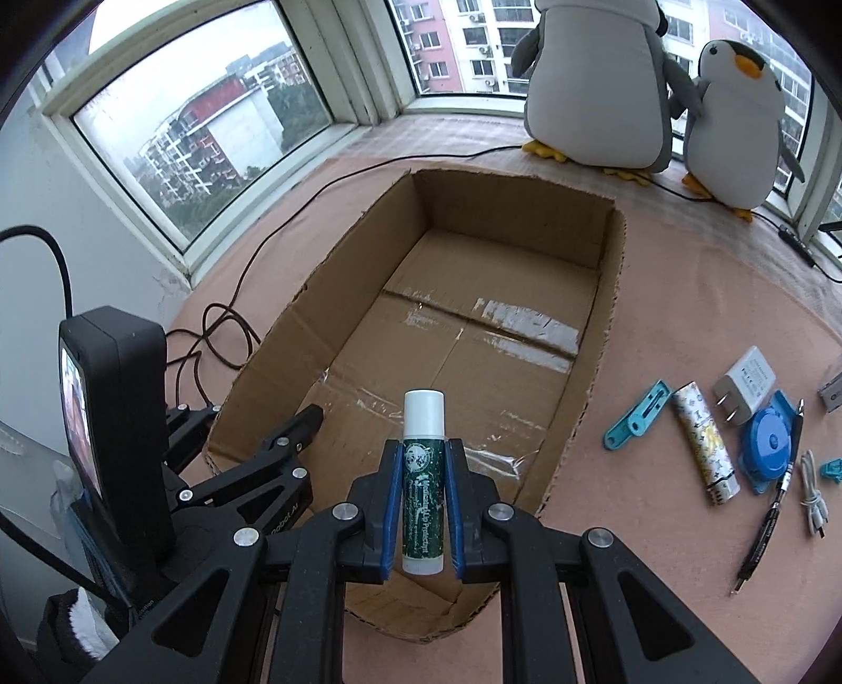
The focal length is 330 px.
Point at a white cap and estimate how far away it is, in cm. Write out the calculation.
Position in the image: (422, 411)
Edges: (404, 414), (444, 414)
Size in the image = 444 - 404 = 40 px
Physical size ~ 1.5 cm
Depth = focal length * physical size / size in the image = 330 * 1.5 / 40 = 12.4 cm
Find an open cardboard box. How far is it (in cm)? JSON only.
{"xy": [463, 337], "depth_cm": 21.5}
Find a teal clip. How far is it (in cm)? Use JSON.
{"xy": [637, 416], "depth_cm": 14.4}
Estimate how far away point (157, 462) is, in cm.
7.3
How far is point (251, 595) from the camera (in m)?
0.049
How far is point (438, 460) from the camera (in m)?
0.108
